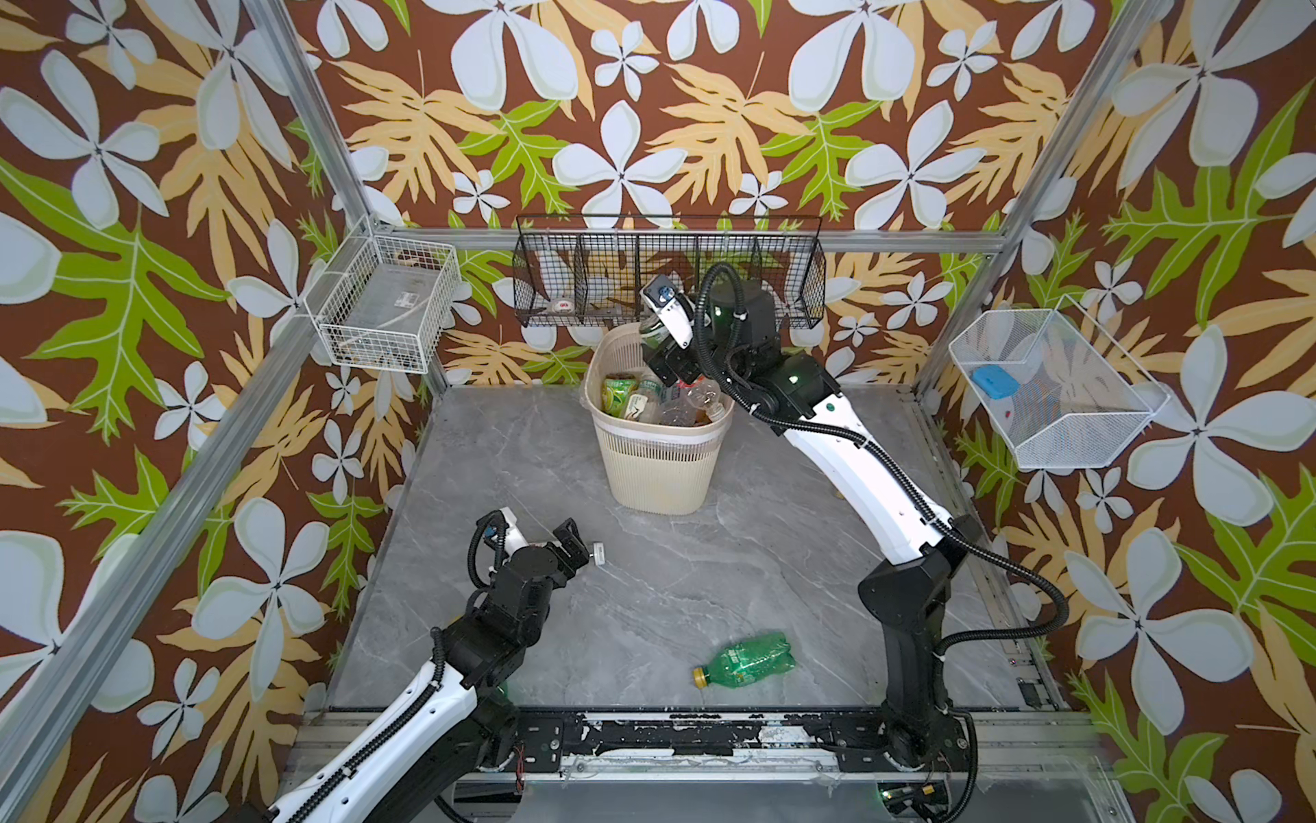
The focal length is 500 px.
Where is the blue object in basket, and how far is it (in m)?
(993, 380), 0.874 m
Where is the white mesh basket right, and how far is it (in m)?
(1057, 392), 0.834 m
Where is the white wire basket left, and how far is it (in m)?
(384, 301), 0.870 m
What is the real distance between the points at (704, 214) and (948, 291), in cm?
54.8
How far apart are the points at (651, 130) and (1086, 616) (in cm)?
103.2
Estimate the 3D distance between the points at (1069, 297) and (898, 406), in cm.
44.0
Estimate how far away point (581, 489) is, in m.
1.05
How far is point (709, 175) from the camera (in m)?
0.87
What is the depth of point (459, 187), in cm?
88.7
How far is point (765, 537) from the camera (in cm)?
98.3
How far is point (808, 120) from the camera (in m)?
0.80
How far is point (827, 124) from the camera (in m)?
0.80
